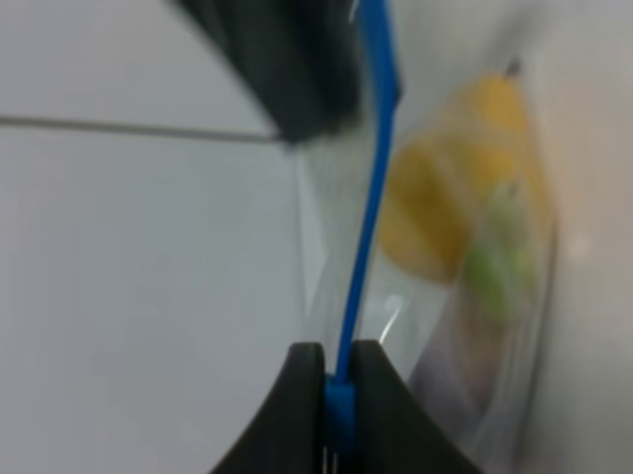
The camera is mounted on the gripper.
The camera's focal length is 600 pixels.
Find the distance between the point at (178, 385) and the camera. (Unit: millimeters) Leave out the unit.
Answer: 467
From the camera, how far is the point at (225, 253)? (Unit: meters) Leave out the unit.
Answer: 0.500
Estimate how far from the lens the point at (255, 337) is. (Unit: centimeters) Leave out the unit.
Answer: 49.5
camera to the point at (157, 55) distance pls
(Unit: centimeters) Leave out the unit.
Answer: 50.6
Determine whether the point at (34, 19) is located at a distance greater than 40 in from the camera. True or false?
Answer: false
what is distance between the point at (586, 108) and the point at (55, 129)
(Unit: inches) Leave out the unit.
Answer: 15.3
